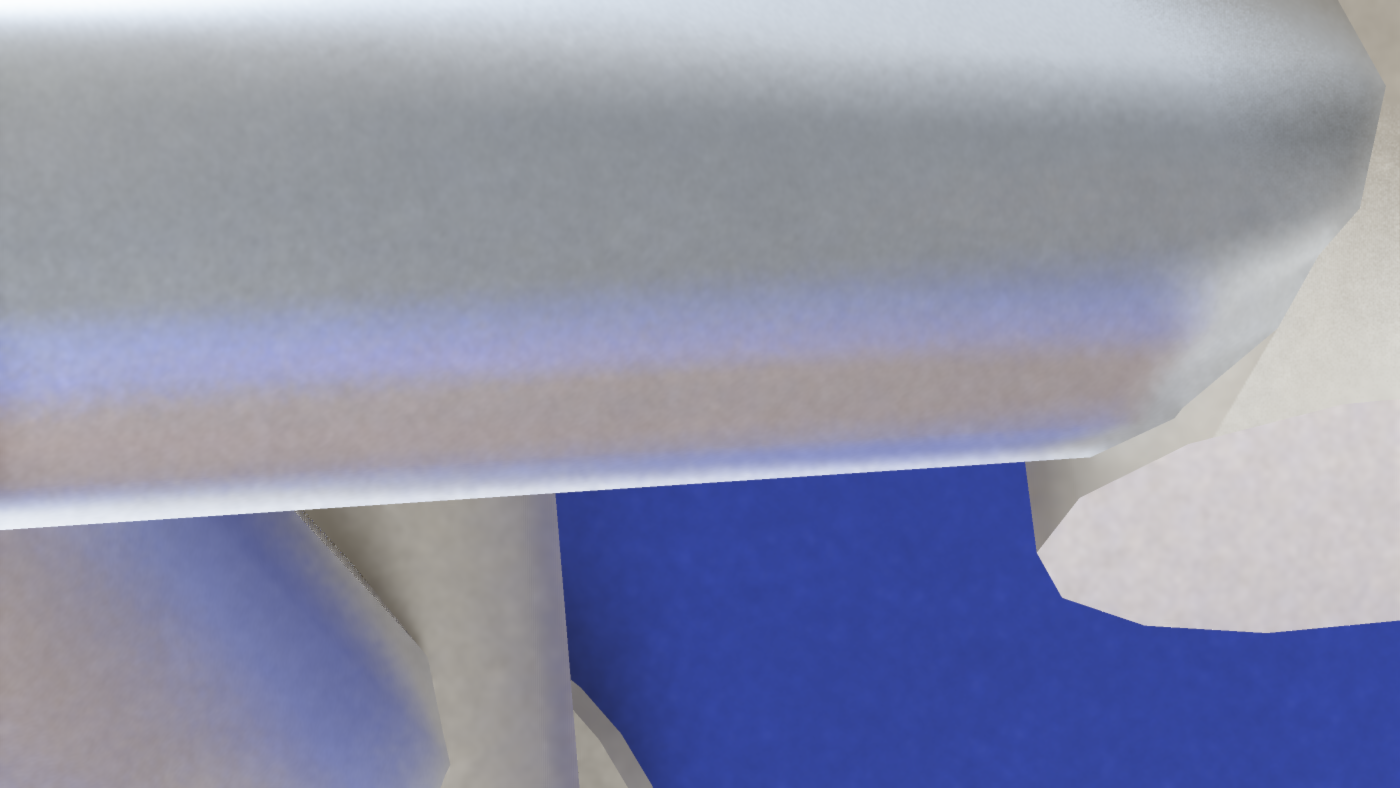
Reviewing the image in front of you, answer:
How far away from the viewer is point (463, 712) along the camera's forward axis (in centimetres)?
54.4

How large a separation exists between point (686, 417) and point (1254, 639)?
0.274 m

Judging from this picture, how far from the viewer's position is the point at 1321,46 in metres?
0.487

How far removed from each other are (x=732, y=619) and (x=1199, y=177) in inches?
9.19

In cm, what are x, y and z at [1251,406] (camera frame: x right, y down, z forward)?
(6.7, 0.2, 48.1)

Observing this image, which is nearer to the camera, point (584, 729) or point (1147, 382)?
point (1147, 382)

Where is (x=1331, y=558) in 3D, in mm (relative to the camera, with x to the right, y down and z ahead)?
(84, 22, 528)

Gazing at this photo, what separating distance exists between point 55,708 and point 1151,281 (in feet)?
0.445

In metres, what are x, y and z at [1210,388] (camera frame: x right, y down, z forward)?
(0.062, -0.001, 0.484)

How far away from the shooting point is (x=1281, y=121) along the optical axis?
1.563 feet

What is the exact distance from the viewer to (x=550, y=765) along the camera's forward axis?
558mm

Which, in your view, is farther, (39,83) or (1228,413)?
(1228,413)

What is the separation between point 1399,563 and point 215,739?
0.167m

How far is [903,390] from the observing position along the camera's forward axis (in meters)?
0.447

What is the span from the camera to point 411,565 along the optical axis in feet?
1.794

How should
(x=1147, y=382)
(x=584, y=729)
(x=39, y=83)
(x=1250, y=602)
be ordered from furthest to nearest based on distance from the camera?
1. (x=584, y=729)
2. (x=1250, y=602)
3. (x=1147, y=382)
4. (x=39, y=83)

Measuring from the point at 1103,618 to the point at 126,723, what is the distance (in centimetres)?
27.5

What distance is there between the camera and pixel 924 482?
2.270 ft

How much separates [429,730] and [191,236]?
172 mm

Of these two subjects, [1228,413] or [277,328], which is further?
[1228,413]

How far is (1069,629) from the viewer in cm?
68.1

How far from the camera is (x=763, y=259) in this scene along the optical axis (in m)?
0.420

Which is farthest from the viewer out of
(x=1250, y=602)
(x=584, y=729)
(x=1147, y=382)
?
(x=584, y=729)
